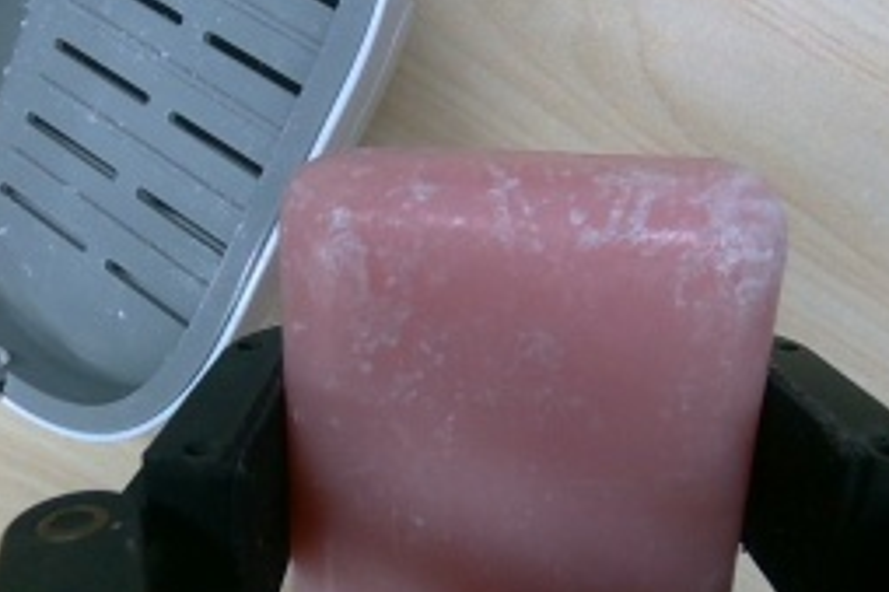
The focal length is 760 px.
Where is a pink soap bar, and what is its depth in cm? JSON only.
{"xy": [530, 292], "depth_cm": 7.4}
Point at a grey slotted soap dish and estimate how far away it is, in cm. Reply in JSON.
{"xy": [162, 43], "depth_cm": 14.6}
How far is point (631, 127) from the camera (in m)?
0.173
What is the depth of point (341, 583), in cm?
8.5
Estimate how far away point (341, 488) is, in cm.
8.2
